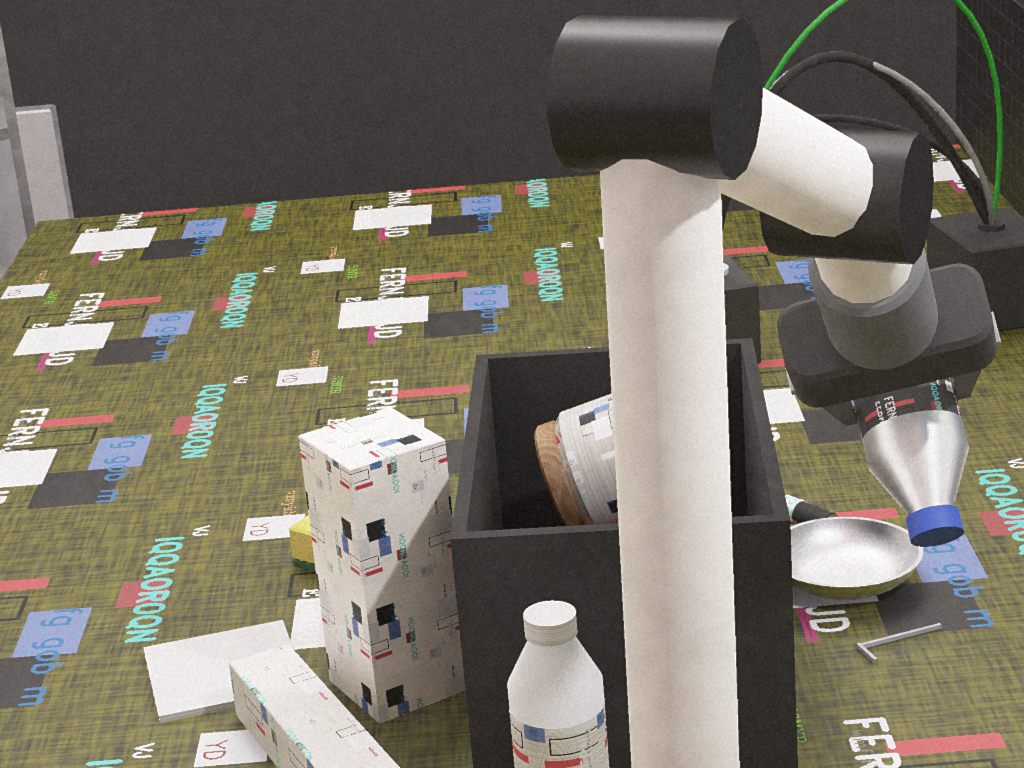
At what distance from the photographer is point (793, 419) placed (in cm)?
175.8

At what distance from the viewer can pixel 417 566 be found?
4.353 ft

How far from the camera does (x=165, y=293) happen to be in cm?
220.5

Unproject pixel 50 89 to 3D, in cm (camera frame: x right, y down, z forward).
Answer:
(-93.4, -59.6, 414.3)

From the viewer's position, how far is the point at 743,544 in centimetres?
120.3

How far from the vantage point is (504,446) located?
1503 millimetres

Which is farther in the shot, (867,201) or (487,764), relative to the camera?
(487,764)

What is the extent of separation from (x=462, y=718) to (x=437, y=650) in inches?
1.87

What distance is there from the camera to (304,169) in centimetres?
416.1

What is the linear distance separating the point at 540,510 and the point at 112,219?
1.124 metres

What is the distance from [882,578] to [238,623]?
1.535ft

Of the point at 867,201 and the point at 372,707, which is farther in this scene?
the point at 372,707

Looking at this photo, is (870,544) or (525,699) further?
(870,544)

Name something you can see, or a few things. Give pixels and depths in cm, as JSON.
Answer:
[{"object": "tile", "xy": [205, 668], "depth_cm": 142.4}, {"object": "bowl", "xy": [851, 557], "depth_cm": 150.4}]

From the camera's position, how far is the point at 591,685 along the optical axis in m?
1.164

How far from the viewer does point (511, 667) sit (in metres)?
1.240

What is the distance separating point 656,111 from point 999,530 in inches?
34.42

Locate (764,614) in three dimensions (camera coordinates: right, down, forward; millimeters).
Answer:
(151, 137, 1220)
